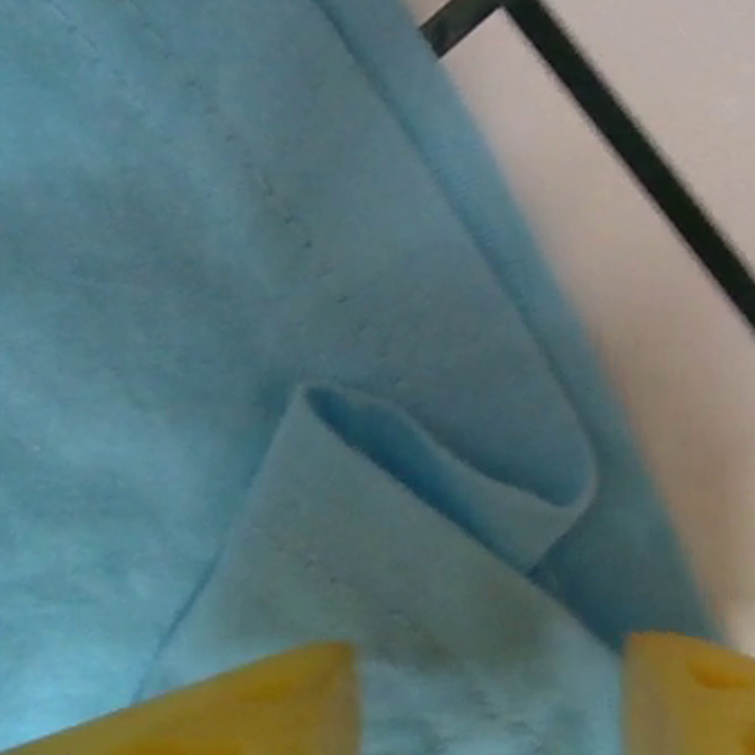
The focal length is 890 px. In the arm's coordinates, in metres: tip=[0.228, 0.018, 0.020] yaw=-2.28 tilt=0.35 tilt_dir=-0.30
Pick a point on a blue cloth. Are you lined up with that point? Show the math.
Blue cloth: at (173, 361)
Going straight down, the gripper lands at: (500, 644)
Error right in the picture ≈ -0.038 m
Error up in the picture ≈ 0.033 m
Picture right, in the arm's axes = (cos(yaw), sin(yaw)) = (cos(-2.28), sin(-2.28)) = (-0.651, -0.759)
Picture up, in the arm's axes = (-sin(yaw), cos(yaw)) = (0.759, -0.651)
Move = error right · picture right + error up · picture up = -0.038 · (-0.651, -0.759) + 0.033 · (0.759, -0.651) = (0.050, 0.007) m
New position = tip + move = (0.228, 0.018) + (0.050, 0.007) = (0.278, 0.025) m
Length of the move = √(0.050² + 0.007²) = 0.050 m
Lined up (within 0.02 m)? 0.050 ≥ 0.02, so no
